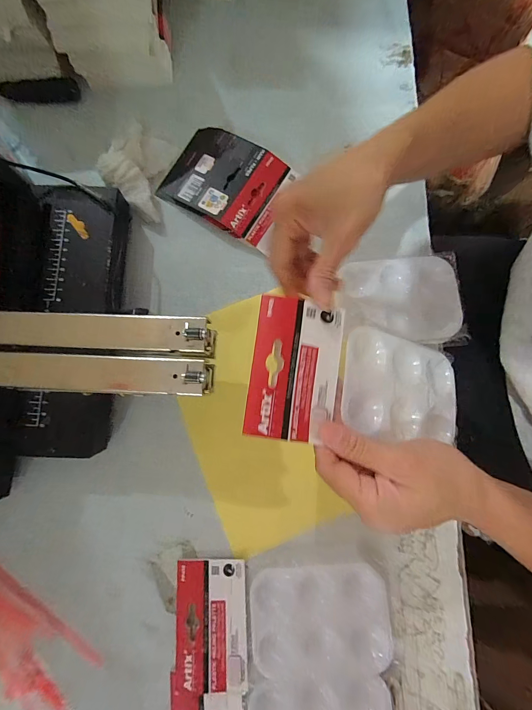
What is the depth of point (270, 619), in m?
0.279
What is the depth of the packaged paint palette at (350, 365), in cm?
24.4
